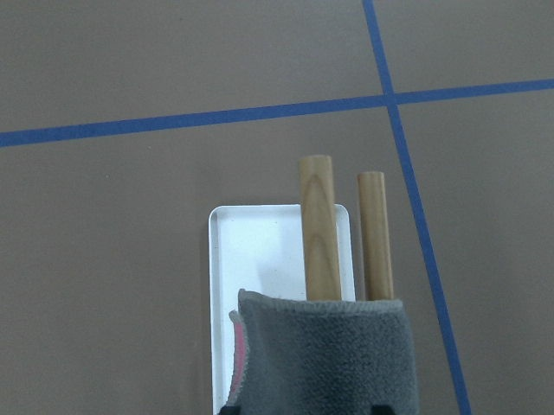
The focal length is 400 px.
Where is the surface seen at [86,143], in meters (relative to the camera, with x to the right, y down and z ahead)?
(-0.133, -0.046, 0.279)

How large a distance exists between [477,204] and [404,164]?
0.244ft

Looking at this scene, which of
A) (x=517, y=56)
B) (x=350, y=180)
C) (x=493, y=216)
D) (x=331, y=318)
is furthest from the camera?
(x=517, y=56)

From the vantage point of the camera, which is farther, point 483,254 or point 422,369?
point 483,254

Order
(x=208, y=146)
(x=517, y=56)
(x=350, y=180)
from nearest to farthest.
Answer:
1. (x=208, y=146)
2. (x=350, y=180)
3. (x=517, y=56)

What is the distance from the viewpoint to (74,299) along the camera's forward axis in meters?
0.262

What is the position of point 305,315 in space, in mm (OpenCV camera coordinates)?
(9, 34, 129)

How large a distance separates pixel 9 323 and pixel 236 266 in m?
0.147

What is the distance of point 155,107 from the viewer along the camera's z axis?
0.966ft

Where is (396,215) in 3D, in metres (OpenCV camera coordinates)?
(0.097, 0.005, 0.326)

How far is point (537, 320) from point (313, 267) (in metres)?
0.272

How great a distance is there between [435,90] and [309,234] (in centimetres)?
24.6

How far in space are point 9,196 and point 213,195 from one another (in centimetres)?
13.2

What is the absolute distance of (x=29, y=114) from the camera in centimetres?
27.3

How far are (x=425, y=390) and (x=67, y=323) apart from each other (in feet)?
0.858

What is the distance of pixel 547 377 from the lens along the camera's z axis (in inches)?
13.21

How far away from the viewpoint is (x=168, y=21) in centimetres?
30.7

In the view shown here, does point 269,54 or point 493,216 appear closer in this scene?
point 269,54

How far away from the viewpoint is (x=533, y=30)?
1.290ft

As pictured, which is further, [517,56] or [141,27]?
[517,56]

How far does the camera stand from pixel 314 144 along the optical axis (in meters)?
0.319

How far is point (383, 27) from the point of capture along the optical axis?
0.352m

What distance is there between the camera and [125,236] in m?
0.276
